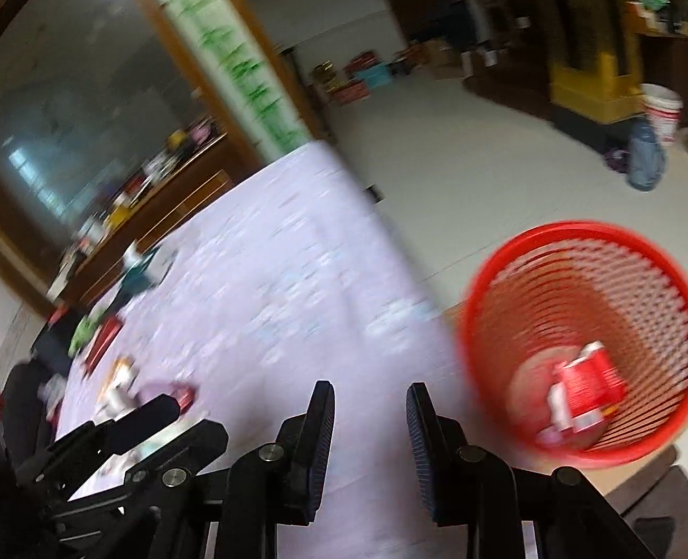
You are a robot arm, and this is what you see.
(1) Work out whether the spot at pixel (617, 383) or the spot at pixel (382, 87) is the more distant one.
Solution: the spot at pixel (382, 87)
(2) Work out whether the spot at pixel (346, 425) or the basket at (583, 338) is the more distant one.
Solution: the basket at (583, 338)
(3) Work out whether the table at (290, 312) or the spot at pixel (348, 141) is the more distant one.
Solution: the spot at pixel (348, 141)
(4) Work out whether the spot at pixel (497, 216) or the spot at pixel (297, 100) is the more distant one.
Solution: the spot at pixel (497, 216)
(5) Determine whether the spot at pixel (296, 104) is located at a distance greater than 500 millimetres from the camera. Return a boolean.
Solution: true
